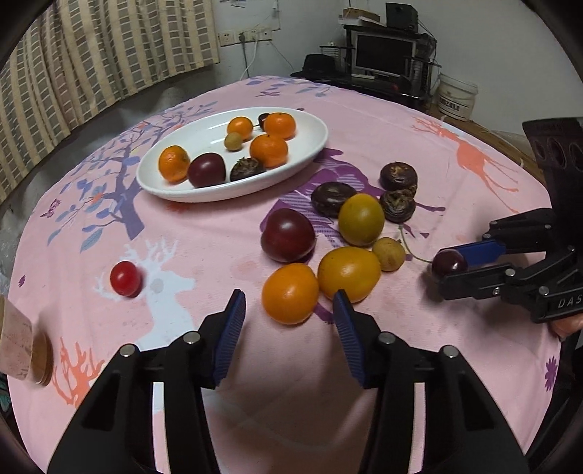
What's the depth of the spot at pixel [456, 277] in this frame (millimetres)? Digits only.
107
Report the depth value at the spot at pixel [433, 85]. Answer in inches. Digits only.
36.9
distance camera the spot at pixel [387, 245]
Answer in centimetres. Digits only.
14.9
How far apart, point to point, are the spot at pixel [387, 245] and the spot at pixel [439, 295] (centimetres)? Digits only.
5.9
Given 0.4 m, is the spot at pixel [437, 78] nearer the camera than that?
No.
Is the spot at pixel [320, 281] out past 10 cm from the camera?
Yes.
